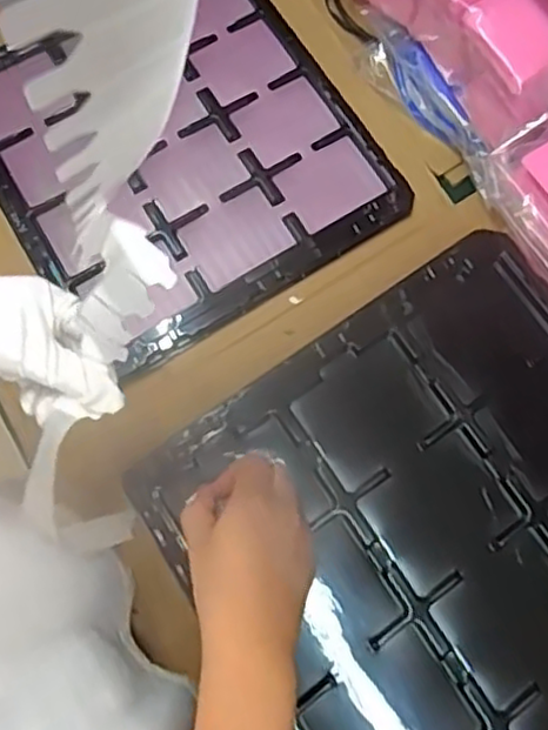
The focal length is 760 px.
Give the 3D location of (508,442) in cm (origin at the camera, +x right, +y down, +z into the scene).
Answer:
(16.9, 5.4, 55.0)

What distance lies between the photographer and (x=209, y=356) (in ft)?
2.25

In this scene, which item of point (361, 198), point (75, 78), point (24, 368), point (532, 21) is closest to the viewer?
point (75, 78)

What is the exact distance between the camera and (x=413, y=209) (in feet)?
2.30

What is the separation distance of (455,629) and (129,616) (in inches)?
8.85

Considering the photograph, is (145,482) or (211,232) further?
(211,232)

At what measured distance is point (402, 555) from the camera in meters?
0.54

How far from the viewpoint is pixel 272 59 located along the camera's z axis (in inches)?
28.89

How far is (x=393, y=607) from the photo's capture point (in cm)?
53.0

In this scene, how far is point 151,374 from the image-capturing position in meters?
0.68

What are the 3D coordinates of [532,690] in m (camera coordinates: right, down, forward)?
(0.167, 0.205, 0.515)

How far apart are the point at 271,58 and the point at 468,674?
56.8 centimetres

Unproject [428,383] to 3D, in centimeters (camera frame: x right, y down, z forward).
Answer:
(11.4, 1.2, 55.7)

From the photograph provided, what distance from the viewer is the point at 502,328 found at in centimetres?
56.6

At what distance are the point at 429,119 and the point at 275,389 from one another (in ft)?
1.06

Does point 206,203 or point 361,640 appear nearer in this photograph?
point 361,640

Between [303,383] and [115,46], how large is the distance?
454mm

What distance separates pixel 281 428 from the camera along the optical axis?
0.55 meters

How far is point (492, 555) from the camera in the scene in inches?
21.07

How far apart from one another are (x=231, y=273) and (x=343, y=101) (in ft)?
0.69

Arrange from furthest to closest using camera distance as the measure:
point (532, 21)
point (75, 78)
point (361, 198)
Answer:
point (361, 198) > point (532, 21) > point (75, 78)

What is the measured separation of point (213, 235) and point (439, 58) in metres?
0.26

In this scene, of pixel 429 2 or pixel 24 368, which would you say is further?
pixel 429 2
